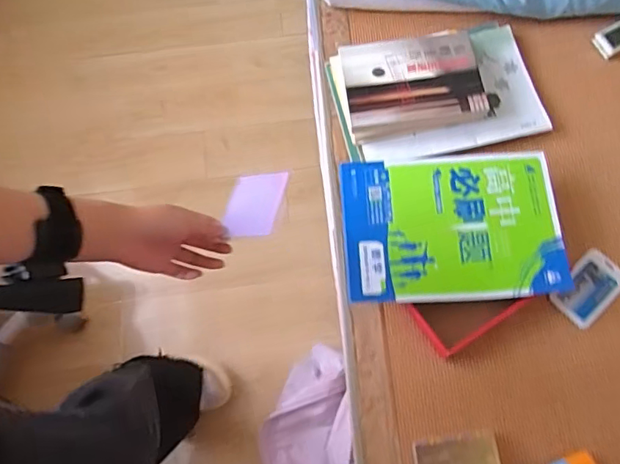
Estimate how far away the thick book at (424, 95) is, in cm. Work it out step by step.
Opposite edges: (339, 98), (478, 68)
Physical size: about 22.5 cm
Apparent size = sqrt((478 - 339)^2 + (98 - 68)^2) = 142 px
Focal length: about 510 px
Distance = focal length * physical size / apparent size = 510 * 22.5 / 142 = 80.8 cm
